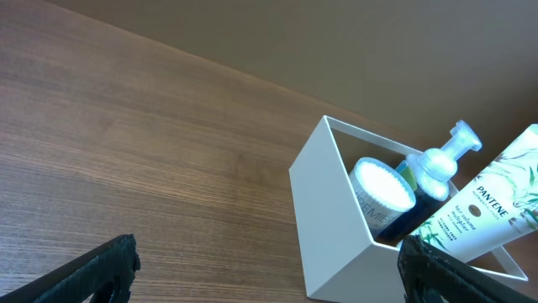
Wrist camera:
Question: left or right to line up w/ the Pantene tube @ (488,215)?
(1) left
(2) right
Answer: 2

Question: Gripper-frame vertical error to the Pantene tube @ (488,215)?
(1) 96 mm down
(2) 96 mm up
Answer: 1

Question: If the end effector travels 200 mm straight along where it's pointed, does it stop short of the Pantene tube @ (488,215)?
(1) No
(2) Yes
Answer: 1

